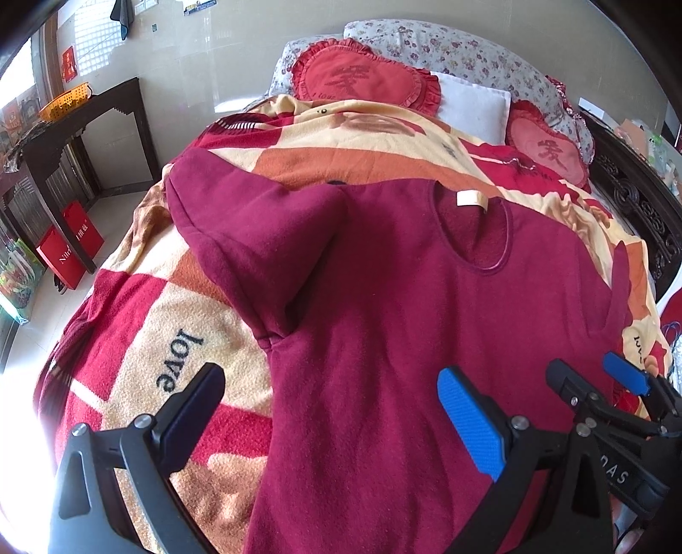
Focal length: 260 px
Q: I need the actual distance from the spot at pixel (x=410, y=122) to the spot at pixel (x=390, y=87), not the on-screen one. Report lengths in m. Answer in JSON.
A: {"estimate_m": 0.293}
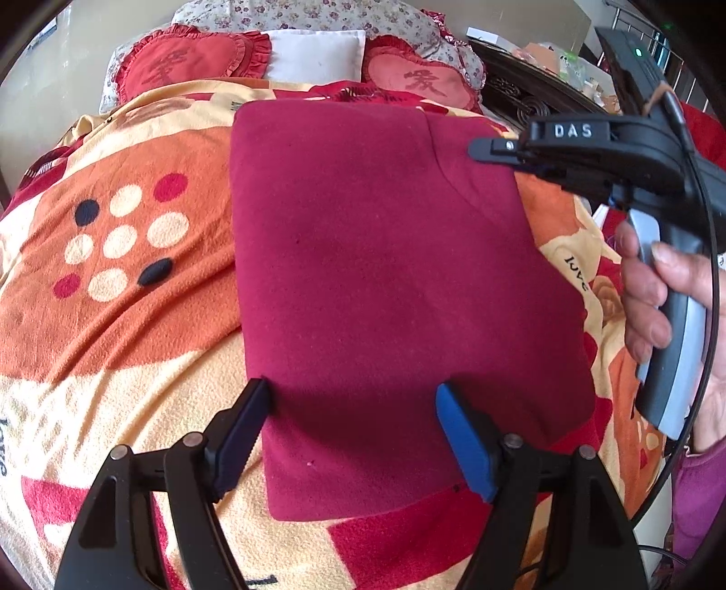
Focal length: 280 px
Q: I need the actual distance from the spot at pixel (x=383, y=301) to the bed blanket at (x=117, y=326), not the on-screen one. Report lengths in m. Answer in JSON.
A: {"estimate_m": 0.181}
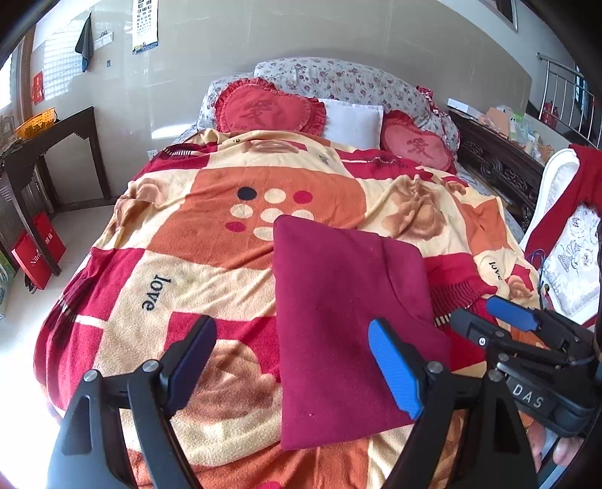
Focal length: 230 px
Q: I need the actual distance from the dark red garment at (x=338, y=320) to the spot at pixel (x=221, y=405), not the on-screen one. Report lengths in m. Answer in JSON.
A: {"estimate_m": 0.145}
